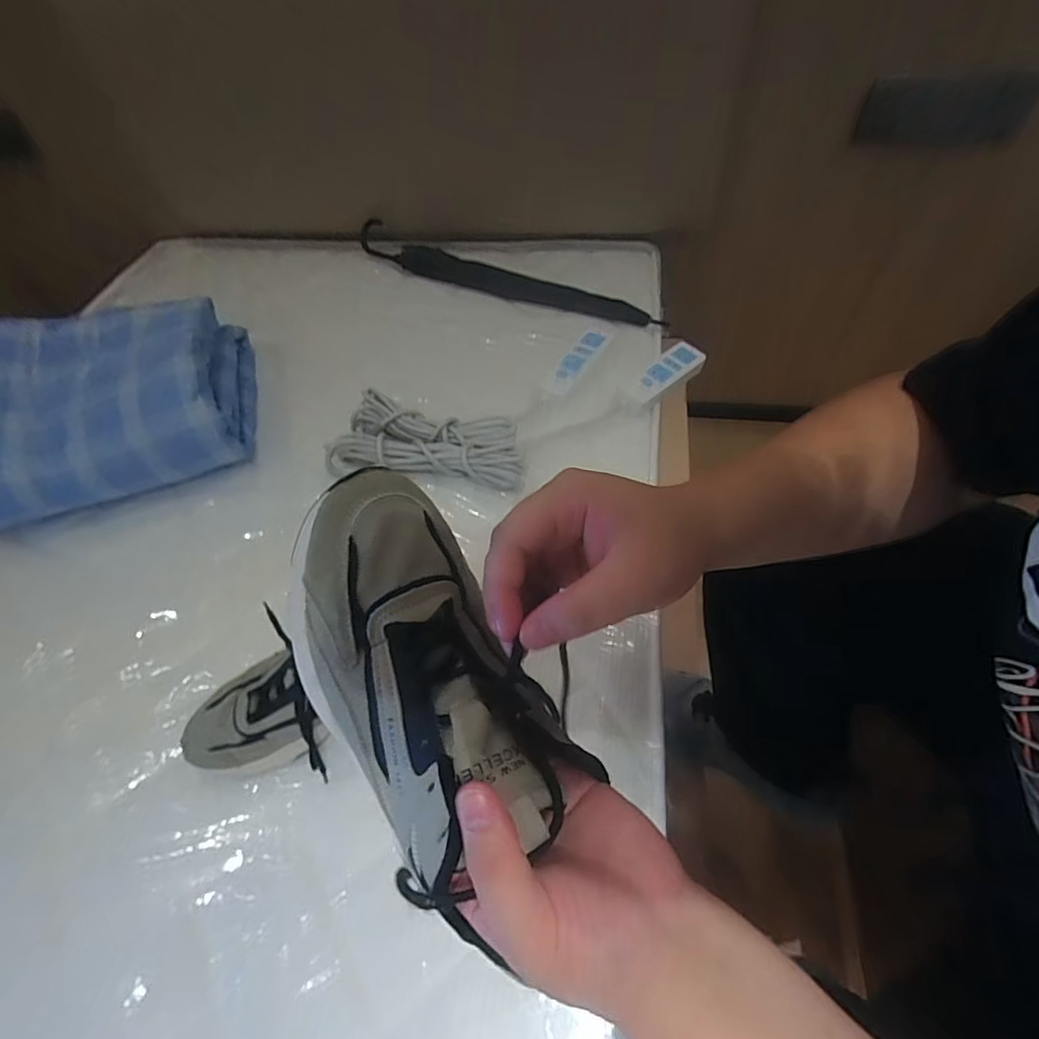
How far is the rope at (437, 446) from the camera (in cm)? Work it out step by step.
Edges: (326, 449), (525, 467)
True span: about 28.7 cm
Span in pixels = sqrt((525 - 326)^2 + (467 - 449)^2) = 200 px
Focal length: about 520 px
Distance from the camera = focal length * true span / span in pixels = 520 * 28.7 / 200 = 74.6 cm
